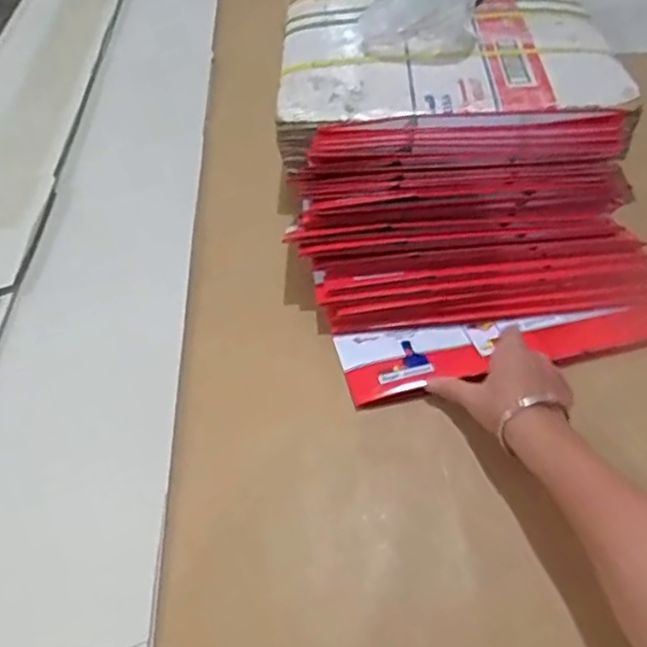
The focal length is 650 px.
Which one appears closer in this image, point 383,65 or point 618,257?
point 618,257

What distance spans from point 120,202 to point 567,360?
0.564m

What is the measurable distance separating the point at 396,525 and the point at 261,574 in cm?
11.7

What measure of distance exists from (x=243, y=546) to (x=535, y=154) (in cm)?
50.8

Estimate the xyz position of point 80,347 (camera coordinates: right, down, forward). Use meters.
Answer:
(-0.241, 0.024, 0.661)

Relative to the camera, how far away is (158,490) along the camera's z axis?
55.5 cm

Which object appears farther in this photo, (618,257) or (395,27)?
(395,27)

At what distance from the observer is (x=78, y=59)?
1.077m

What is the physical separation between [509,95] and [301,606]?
0.616 meters

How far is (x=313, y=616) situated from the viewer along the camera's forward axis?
1.634 ft

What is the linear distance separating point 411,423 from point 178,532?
222 millimetres

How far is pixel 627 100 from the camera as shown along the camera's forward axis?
0.767m

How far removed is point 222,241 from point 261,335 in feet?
0.531

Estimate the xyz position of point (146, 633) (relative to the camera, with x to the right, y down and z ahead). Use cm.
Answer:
(-12.7, 22.3, 47.6)

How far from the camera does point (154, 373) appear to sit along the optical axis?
25.08 inches

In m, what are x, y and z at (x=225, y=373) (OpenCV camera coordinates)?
(-0.095, 0.049, 0.644)

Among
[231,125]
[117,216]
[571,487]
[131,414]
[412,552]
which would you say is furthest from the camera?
[231,125]

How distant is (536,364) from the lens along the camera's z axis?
0.561 m

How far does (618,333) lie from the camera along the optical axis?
677 mm

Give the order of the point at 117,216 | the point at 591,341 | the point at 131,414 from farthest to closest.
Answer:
the point at 117,216, the point at 591,341, the point at 131,414

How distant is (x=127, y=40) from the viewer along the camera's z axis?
3.672ft

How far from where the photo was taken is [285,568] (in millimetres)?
519
